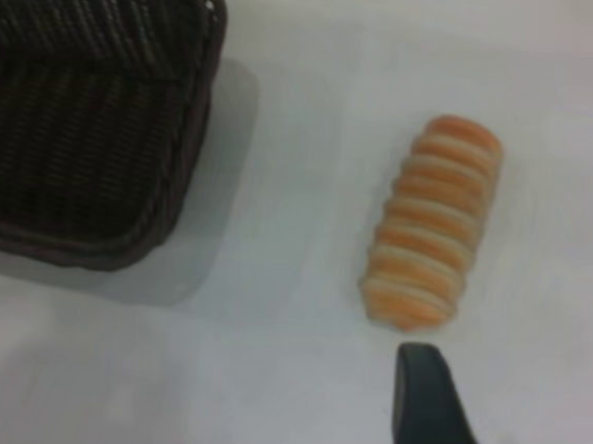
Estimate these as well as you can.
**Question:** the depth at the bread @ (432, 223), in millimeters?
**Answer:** About 392 millimeters.

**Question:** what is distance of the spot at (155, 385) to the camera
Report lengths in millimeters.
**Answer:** The camera is 422 millimeters from the spot at (155, 385).

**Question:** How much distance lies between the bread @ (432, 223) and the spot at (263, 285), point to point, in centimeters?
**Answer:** 12.3 centimeters or so.

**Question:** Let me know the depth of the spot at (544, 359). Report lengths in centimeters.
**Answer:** The camera is 39.7 centimeters from the spot at (544, 359).

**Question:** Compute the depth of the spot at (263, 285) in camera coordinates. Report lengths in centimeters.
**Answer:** It's roughly 43.8 centimeters from the lens.

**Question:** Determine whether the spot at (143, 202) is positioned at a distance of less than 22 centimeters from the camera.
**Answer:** No

